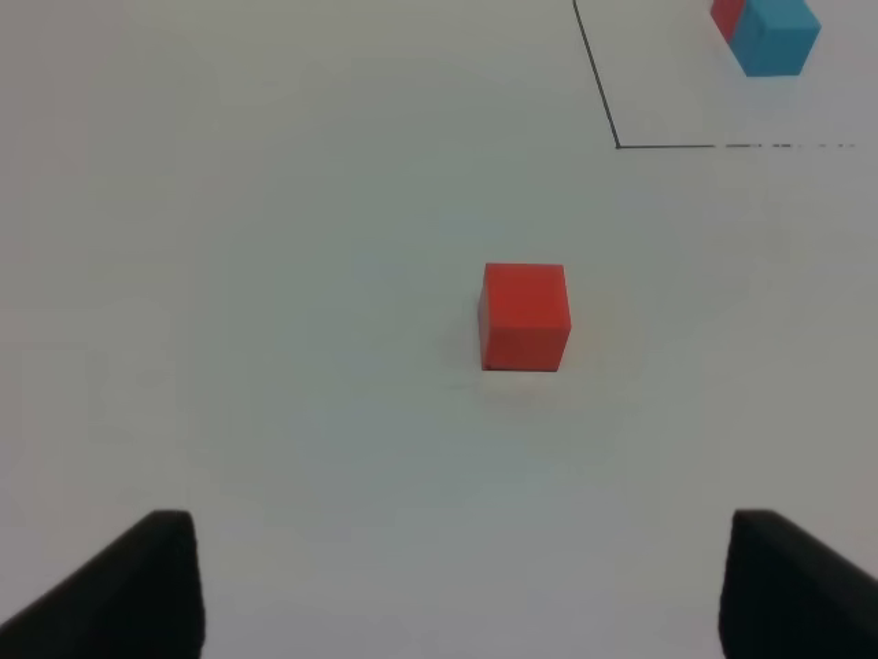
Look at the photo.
In this image, how far are the gripper's fingertips from the red cube? No need to be exact. Use a full sentence.
The straight-line distance between the gripper tips and the red cube is 10 inches.

